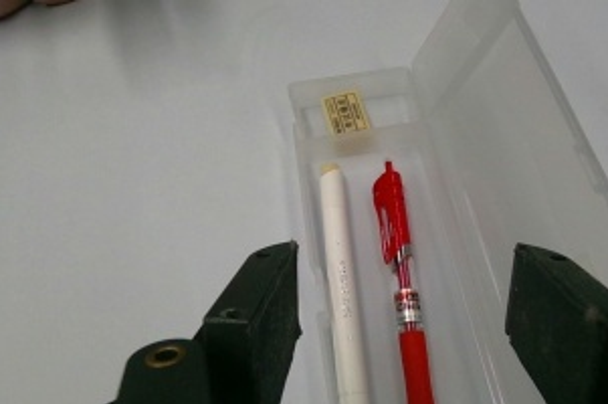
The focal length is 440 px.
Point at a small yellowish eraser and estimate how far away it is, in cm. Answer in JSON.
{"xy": [342, 110], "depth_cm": 24.8}
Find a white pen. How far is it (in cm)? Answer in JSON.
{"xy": [344, 304], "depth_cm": 20.6}
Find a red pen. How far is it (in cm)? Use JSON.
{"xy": [404, 312], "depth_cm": 19.8}
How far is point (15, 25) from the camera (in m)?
0.31
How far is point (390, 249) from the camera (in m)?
0.21
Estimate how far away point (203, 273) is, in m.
0.22
